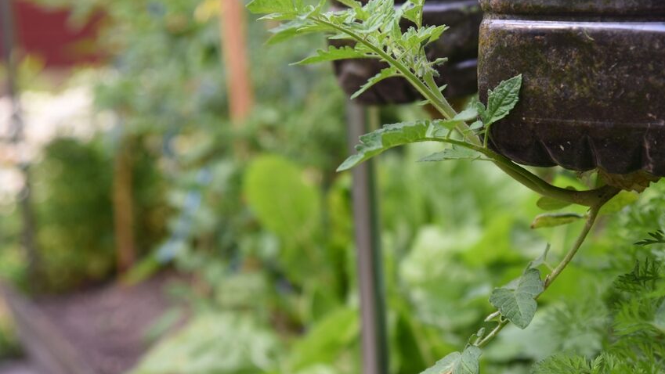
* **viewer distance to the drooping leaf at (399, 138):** 683 mm
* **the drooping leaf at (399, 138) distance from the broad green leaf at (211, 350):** 911 mm
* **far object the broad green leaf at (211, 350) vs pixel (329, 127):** Pixel (329, 127)
